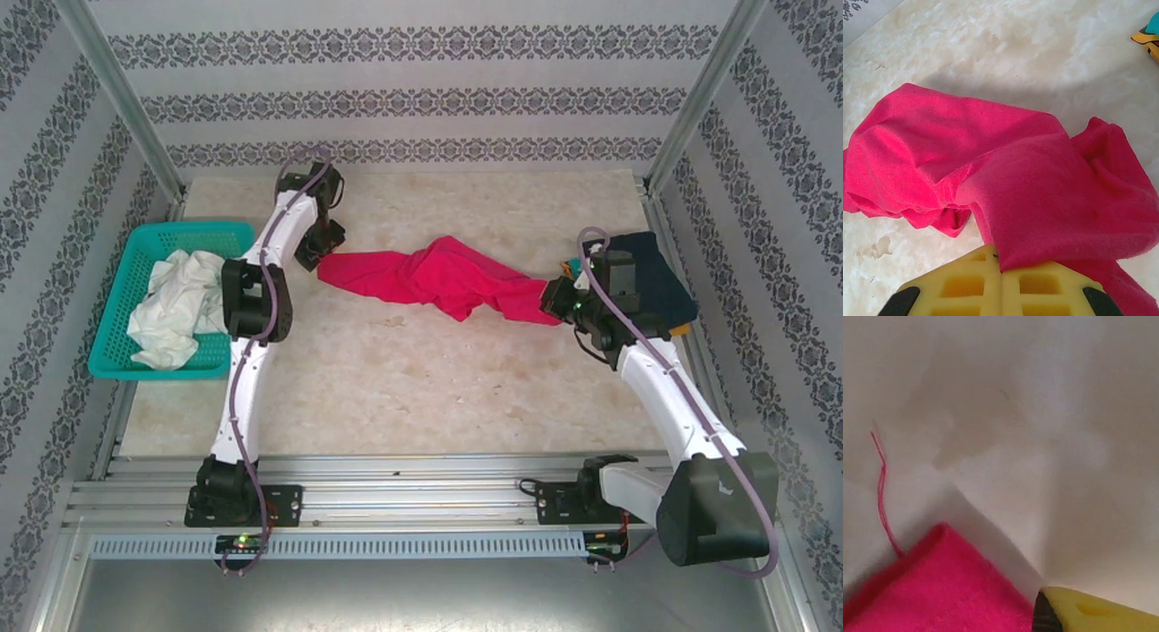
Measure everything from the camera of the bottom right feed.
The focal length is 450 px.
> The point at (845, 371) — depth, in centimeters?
Somewhere near 7.9 centimeters.
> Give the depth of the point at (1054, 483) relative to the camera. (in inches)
It's about 3.8 inches away.
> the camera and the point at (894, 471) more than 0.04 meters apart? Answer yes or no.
yes
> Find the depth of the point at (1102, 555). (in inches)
Estimated at 4.1 inches.
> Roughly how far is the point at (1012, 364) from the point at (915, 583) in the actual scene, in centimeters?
Looks like 5.0 centimeters.
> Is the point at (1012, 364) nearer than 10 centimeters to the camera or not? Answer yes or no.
yes
